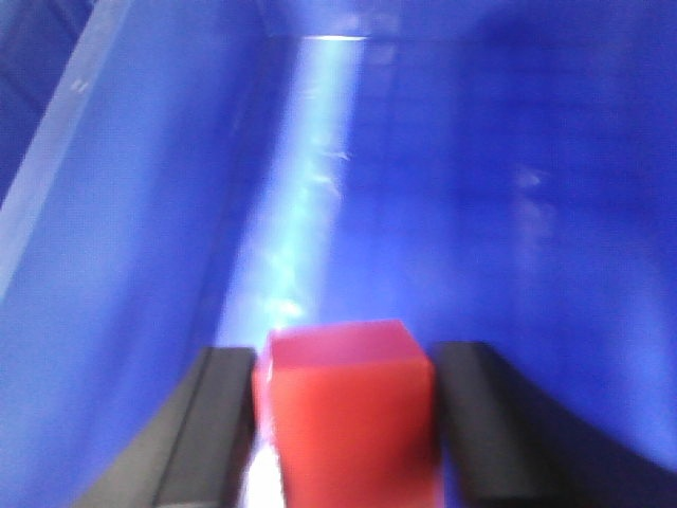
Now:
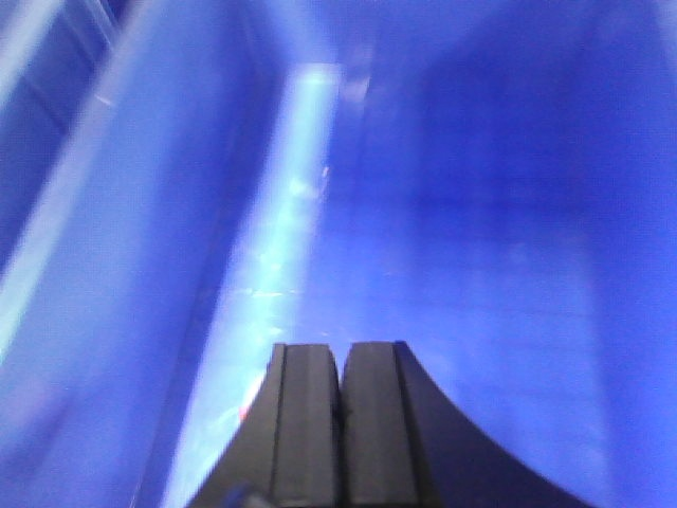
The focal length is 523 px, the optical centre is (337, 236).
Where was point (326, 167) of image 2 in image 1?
[346, 151]
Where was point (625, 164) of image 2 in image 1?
out of view
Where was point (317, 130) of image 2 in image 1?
[337, 102]
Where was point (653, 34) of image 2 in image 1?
out of view
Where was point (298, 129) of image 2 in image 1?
[314, 100]
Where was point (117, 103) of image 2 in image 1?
[76, 109]
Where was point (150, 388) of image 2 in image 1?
hidden
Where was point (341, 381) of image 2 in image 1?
on the gripper
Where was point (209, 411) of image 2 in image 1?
hidden
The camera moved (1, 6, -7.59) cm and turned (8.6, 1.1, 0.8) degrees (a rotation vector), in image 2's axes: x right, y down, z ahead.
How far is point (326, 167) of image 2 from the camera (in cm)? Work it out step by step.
Match in image 1: (346, 151)
Lens distortion: small
Without the rotation = (346, 151) rotated by (-8.6, -1.1, -0.8) degrees = (335, 230)
Parallax in y = 230 - 167 = 63 px
Pixels from centre = 230 - 236 = -6 px
Depth = (focal length * move down - pixels from centre * move ahead) / parallax = (523 * 6 - (-6) * (-7.59)) / 63 = (3138 - 45.54) / 63 = 3092.46 / 63 = 49.1 cm
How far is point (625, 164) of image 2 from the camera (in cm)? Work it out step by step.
Match in image 1: out of view, so can't triangulate
Depth: about 36.5 cm
